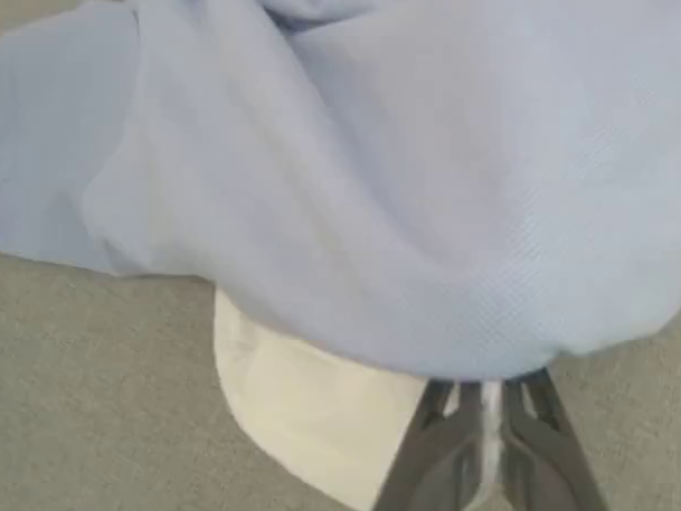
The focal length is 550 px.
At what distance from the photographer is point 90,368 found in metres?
0.244

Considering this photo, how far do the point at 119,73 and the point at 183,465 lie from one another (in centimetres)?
16.5

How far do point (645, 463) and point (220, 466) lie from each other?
14.9 centimetres

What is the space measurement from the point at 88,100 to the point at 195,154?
4.43 inches

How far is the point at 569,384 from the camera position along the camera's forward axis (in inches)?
6.82

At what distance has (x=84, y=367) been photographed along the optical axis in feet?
0.806

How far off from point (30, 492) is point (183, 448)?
0.228ft

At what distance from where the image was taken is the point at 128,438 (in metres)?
0.227

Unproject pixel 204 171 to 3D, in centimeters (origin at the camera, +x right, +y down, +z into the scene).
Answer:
(-3.8, -2.4, 17.2)

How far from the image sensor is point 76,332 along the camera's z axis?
0.253m

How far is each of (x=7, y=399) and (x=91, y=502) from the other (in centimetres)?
6.2

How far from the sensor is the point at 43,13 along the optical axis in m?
0.337

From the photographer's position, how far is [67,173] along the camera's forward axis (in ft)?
0.855

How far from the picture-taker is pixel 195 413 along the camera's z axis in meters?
0.220

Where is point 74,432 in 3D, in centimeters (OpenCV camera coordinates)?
(-10.3, 7.0, 23.8)

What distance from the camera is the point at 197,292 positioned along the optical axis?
0.237 meters

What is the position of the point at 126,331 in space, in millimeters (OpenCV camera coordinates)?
(-84, 31, 244)

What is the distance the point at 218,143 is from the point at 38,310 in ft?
0.467
